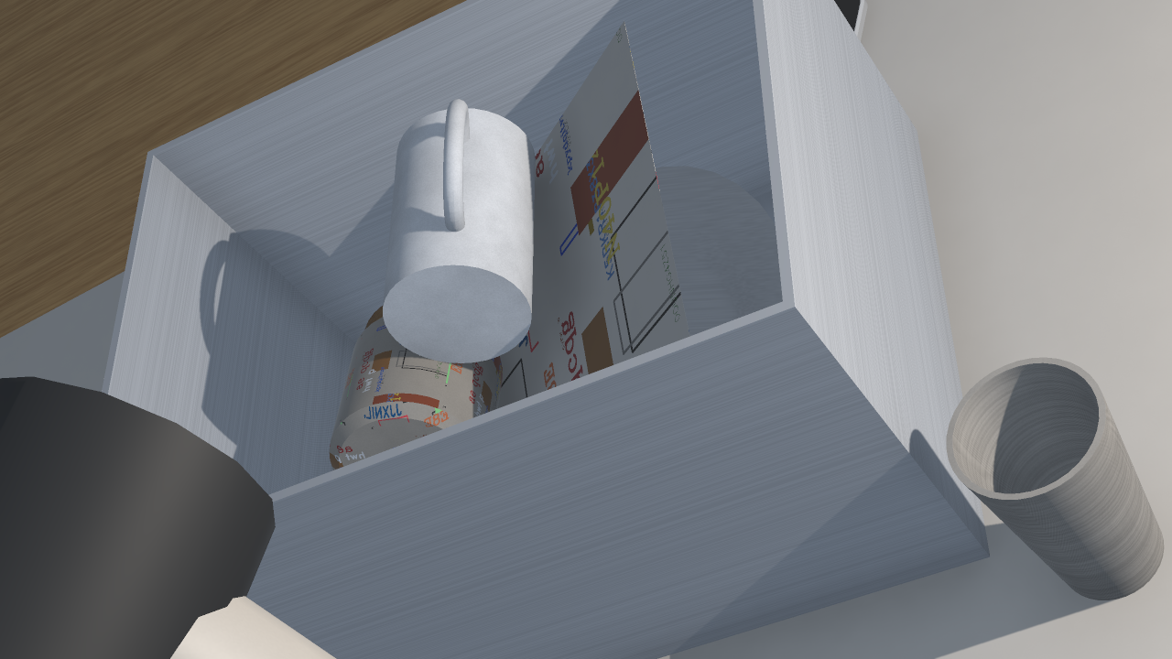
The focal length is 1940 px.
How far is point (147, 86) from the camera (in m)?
3.13
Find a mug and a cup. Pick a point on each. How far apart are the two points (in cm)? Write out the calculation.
Mug: at (461, 236), depth ≈ 97.6 cm
Cup: at (1037, 447), depth ≈ 89.8 cm
Difference in the image plane ≈ 29.0 cm
Depth difference = 97.6 - 89.8 = 7.8 cm
Straight-line distance = sqrt(difference in the image plane^2 + depth difference^2) = sqrt(29.0^2 + 7.8^2) = 30.0 cm
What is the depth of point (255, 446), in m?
1.14
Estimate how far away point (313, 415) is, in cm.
120.6
